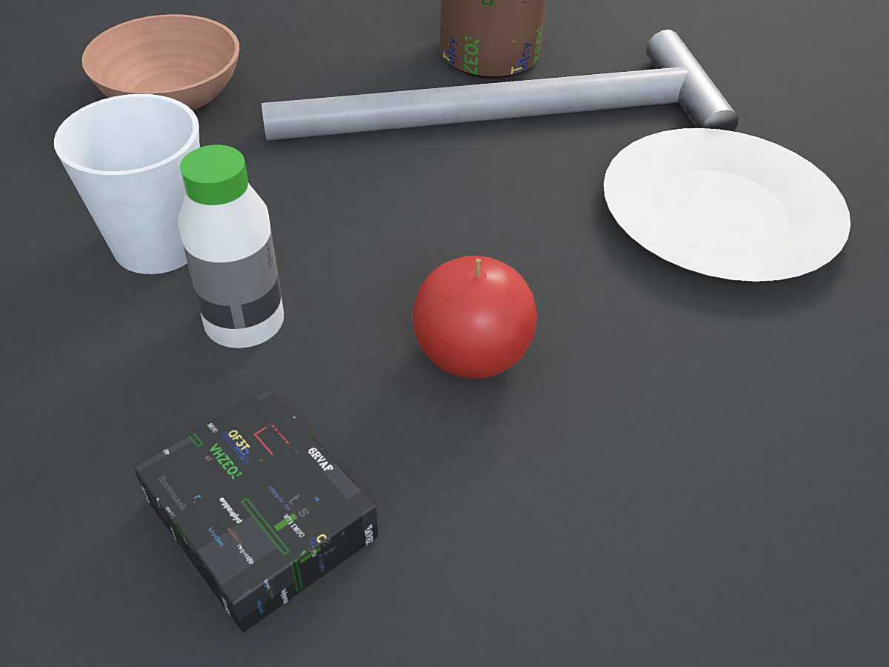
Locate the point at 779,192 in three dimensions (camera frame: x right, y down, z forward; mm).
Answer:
(218, -92, 576)

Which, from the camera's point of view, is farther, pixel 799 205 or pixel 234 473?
pixel 799 205

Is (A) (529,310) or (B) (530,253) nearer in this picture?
(A) (529,310)

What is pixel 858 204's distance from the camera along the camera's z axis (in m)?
0.578

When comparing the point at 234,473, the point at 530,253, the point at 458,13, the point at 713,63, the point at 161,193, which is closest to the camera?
the point at 234,473

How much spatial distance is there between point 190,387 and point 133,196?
0.105m

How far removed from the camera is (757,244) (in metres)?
0.543

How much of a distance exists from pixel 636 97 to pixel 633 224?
14.1 cm

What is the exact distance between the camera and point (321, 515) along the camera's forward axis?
1.245 feet

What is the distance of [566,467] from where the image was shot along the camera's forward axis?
433 mm

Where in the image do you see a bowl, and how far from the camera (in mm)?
(164, 58), 660 mm

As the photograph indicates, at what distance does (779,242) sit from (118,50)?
477 mm

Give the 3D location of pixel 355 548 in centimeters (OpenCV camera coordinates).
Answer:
(-4.0, 9.5, 39.4)

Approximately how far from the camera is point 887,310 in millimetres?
512

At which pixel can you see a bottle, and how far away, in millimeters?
(229,249), 429 millimeters

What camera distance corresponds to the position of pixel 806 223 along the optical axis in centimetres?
55.0

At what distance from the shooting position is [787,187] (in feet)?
1.888

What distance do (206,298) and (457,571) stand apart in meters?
0.190

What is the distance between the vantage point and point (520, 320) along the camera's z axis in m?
0.437
